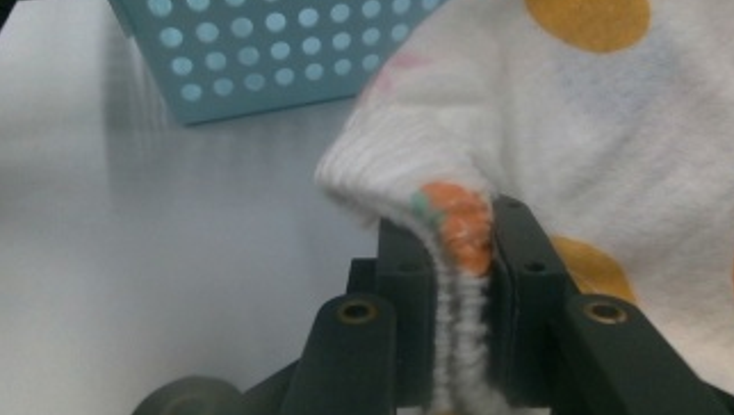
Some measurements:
* **point (137, 361) depth (from camera) (millimeters):** 189
* **depth of point (445, 361) (millimeters):** 82
* **point (42, 265) observed depth (millimeters):** 216
* **point (231, 334) camera depth (millimeters):** 194
* **point (137, 361) to point (302, 156) dist (millimeters):** 116
* **range to point (429, 315) (millimeters):** 77
* **distance point (160, 172) to point (231, 334) (millimeters):** 96
* **point (302, 156) distance from viewpoint (millimeters):** 251
